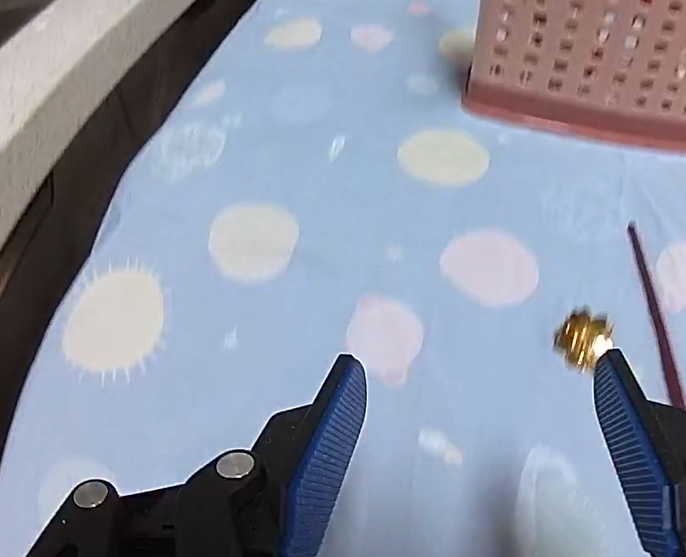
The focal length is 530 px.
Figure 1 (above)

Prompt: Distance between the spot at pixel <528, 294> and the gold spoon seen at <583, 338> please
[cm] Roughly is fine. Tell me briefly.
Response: approx 4 centimetres

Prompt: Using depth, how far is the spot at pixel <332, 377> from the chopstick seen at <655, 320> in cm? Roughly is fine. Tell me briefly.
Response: Somewhere around 19 centimetres.

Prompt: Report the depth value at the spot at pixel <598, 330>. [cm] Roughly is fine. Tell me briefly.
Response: 21 centimetres, roughly.

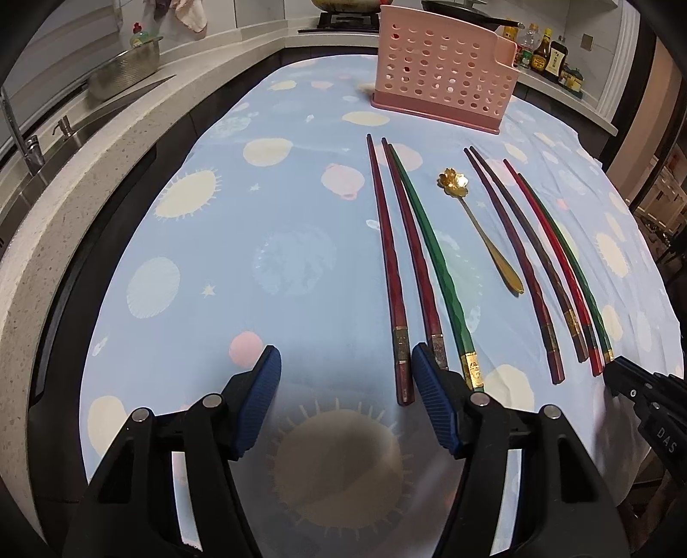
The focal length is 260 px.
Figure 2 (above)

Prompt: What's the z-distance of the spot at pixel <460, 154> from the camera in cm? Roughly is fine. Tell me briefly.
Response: 23 centimetres or so.

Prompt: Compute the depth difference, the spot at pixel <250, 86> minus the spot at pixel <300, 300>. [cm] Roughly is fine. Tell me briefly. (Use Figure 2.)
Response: Something like 26 centimetres.

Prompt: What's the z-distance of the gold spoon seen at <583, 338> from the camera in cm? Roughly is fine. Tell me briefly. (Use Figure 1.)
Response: 21 centimetres or so.

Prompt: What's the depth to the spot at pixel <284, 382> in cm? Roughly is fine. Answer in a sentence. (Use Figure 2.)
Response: The spot at pixel <284, 382> sits about 12 centimetres away.

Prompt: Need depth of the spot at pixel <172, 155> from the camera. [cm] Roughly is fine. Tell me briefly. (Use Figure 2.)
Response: Close to 26 centimetres.

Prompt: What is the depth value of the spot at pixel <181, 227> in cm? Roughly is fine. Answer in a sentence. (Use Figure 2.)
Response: Its depth is about 17 centimetres.

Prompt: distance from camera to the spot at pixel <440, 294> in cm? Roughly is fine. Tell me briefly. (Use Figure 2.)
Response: About 15 centimetres.

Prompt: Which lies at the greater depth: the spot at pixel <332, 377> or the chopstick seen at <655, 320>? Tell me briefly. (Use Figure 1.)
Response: The chopstick seen at <655, 320>, I'd say.

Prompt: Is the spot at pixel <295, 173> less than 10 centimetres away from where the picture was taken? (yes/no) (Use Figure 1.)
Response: no

